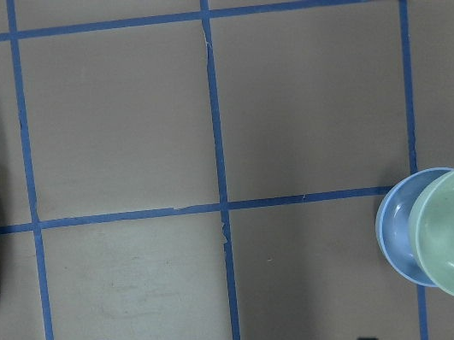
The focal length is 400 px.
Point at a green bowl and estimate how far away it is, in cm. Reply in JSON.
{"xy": [441, 213], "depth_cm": 46.1}
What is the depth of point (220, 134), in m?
0.494
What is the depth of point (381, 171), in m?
0.495
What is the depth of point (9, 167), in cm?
49.9
